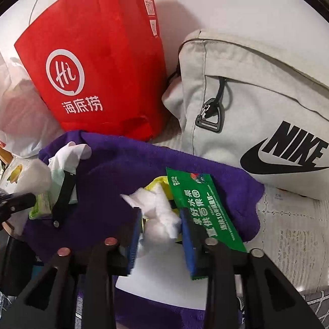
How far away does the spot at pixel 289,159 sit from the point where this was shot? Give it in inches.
Close to 5.5 in.
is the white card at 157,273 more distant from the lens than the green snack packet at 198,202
Nope
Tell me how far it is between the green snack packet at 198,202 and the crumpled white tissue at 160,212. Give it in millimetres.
Around 45 mm.
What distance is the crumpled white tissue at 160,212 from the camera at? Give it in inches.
That's 4.6 in.
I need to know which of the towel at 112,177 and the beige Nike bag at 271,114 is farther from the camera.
The towel, by depth.
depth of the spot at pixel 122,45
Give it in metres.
Roughly 0.130 m.
